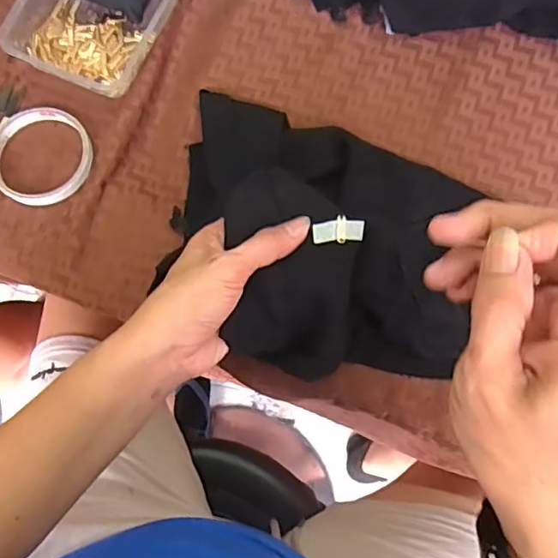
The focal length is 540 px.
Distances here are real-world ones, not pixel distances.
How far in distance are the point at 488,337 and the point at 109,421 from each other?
21.2 cm

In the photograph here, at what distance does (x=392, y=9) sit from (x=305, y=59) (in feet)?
0.264

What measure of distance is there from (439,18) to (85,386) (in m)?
0.408

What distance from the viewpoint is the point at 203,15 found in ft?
1.631

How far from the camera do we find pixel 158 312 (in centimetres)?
31.1

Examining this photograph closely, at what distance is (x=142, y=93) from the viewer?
1.528 ft

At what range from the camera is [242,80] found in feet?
1.592

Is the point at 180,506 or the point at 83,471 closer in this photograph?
the point at 83,471

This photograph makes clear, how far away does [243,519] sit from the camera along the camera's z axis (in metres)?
0.592

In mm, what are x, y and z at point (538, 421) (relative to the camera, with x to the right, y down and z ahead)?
(100, 55, 222)

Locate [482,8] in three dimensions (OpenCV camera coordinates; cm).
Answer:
(16.3, -21.9, 45.9)

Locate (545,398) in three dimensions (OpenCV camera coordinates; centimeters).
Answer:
(10.1, 4.6, 21.9)

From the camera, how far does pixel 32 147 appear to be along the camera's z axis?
0.446m

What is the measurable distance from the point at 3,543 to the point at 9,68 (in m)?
0.385

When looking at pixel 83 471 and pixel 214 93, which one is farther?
pixel 214 93

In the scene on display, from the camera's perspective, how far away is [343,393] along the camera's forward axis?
0.439m

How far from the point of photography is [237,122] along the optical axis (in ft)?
1.495

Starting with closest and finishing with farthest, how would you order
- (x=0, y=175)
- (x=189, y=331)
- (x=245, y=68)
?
(x=189, y=331)
(x=0, y=175)
(x=245, y=68)

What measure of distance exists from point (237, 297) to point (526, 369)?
0.158 meters

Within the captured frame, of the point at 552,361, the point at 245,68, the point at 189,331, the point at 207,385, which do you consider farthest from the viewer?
the point at 207,385

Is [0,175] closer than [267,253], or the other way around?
[267,253]

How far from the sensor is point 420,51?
49.8cm

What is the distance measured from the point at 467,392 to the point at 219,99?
0.329m
